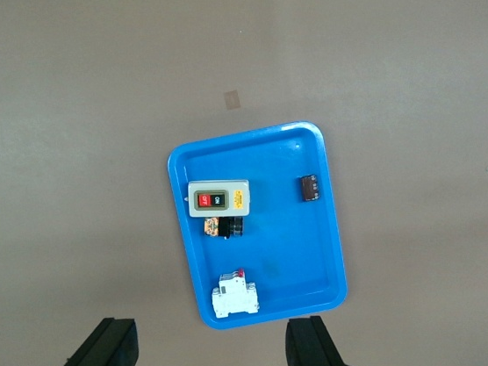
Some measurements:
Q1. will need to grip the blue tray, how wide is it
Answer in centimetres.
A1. Approx. 26.3 centimeters

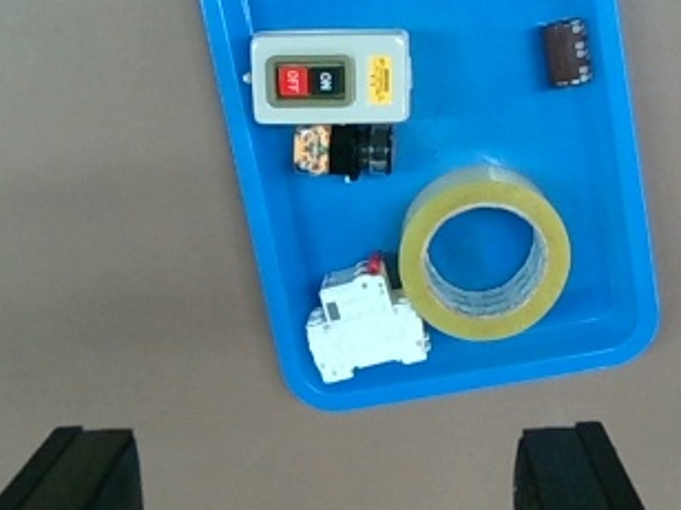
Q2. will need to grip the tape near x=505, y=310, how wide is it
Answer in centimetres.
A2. Approx. 11.4 centimeters

